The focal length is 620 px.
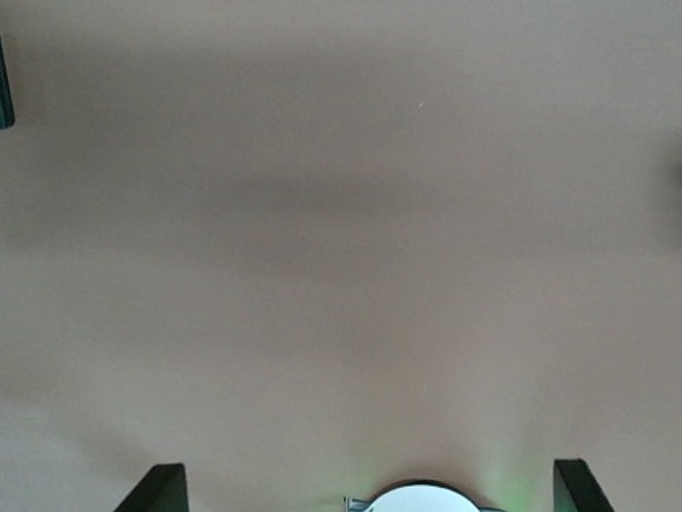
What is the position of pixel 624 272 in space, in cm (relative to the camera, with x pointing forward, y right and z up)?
(56.3, 26.8, -1.6)

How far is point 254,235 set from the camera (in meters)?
0.61

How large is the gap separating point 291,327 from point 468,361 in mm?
184

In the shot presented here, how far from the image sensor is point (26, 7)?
21.57 inches

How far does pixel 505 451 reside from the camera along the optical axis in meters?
0.68

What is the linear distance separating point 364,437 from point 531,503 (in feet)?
0.69

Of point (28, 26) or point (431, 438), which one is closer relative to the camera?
point (28, 26)

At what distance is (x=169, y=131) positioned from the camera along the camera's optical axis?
576 mm

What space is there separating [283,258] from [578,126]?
29.9cm

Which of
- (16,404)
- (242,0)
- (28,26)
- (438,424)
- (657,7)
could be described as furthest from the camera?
(16,404)

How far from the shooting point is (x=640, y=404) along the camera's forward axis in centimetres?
62.3

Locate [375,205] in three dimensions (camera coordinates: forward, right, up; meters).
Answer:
(0.575, 0.033, 0.047)

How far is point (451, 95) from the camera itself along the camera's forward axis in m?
0.52

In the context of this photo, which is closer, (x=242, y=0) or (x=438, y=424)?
(x=242, y=0)

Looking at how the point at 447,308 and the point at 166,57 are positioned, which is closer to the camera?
the point at 166,57

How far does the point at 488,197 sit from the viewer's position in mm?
554

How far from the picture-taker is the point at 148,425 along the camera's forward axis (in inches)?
28.92

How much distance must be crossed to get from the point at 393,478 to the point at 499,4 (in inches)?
20.44

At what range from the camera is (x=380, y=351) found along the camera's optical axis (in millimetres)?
643

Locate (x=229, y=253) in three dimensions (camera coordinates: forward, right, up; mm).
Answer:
(621, -107, 3)

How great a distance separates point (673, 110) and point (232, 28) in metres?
0.38

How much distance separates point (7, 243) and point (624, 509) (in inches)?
28.55

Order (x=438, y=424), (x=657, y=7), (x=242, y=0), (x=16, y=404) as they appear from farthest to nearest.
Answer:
(x=16, y=404) > (x=438, y=424) > (x=242, y=0) > (x=657, y=7)
